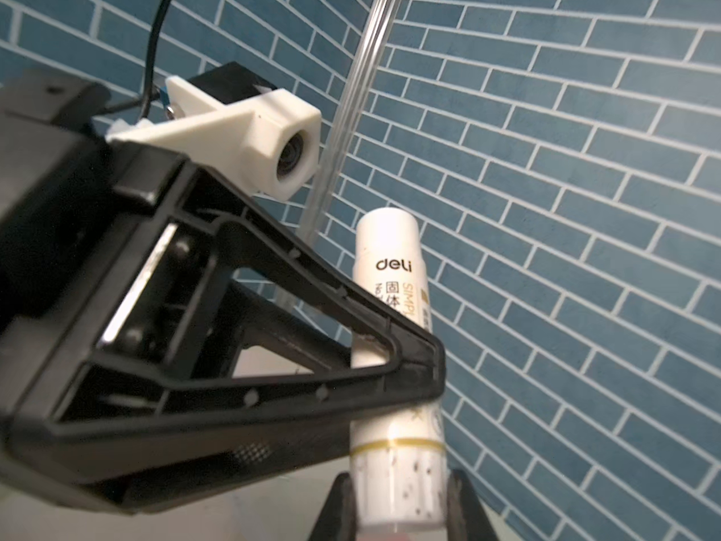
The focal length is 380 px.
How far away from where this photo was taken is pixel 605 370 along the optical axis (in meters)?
0.460

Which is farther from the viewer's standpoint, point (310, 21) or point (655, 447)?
point (310, 21)

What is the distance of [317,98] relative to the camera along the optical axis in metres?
0.733

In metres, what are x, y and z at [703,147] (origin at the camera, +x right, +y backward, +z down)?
(0.397, -0.407, -0.133)

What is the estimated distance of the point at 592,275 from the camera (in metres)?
0.477

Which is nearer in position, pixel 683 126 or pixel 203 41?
pixel 683 126

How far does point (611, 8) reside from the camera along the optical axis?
1.577ft

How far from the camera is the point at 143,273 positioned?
0.268ft

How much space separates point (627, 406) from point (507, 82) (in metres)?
0.456

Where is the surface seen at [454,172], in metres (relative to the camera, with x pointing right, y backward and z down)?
(0.160, -0.625, -0.150)

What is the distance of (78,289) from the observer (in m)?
0.077

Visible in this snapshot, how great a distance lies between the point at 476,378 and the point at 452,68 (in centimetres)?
48.1

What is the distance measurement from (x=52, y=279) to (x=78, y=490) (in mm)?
42

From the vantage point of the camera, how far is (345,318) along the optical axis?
0.103 m

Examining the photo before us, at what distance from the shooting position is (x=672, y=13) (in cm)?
43.5

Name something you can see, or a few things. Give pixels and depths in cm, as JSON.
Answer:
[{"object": "Deli glue stick", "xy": [387, 262], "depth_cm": 11.9}]

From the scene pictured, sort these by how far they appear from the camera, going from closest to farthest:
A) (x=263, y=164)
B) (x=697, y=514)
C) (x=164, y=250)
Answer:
(x=164, y=250) → (x=263, y=164) → (x=697, y=514)

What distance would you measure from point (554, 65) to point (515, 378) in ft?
1.392
